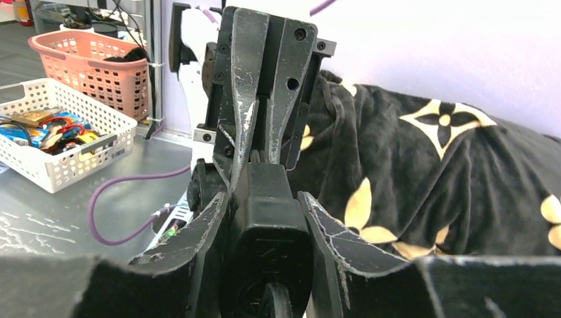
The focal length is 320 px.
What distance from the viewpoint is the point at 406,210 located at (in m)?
0.522

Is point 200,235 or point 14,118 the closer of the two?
point 200,235

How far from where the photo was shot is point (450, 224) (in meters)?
0.538

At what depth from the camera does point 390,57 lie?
679 mm

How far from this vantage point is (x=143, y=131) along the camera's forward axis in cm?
79.7

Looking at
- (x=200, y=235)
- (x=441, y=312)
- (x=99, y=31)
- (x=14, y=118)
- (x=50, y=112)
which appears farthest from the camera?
(x=99, y=31)

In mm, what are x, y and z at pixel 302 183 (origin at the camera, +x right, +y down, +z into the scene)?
(36, 41, 543)

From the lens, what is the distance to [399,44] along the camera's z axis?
664 millimetres

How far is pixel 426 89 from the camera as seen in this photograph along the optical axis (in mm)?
701

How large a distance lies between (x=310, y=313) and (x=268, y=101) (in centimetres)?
11.4

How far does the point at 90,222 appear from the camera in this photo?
1.708ft

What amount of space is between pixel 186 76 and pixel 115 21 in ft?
2.545

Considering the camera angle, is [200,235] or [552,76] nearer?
[200,235]

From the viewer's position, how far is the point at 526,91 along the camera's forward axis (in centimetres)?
67.0

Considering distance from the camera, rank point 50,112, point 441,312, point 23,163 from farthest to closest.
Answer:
point 50,112 > point 23,163 > point 441,312

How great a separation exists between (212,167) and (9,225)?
1.139ft

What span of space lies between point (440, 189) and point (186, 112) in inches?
23.18

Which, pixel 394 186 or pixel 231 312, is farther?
pixel 394 186

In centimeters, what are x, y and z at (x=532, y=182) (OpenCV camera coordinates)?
(41.1, 3.8, 52.5)

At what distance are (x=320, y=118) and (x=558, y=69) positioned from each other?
49.1cm

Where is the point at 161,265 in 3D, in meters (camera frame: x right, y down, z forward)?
(-0.026, 0.023, 0.066)

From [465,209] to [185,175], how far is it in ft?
1.774

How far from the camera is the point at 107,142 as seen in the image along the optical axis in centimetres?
60.3
